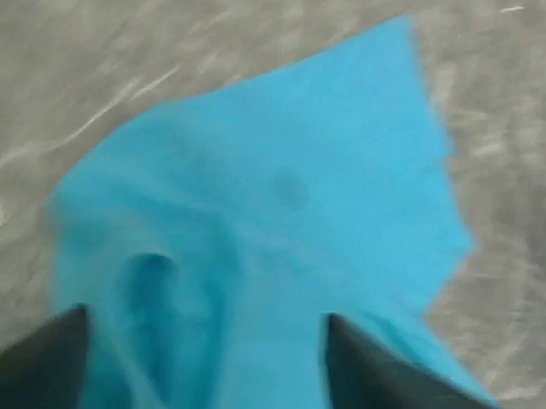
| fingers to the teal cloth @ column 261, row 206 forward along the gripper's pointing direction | 13.2 cm |
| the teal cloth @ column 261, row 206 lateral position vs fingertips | 2.3 cm right |
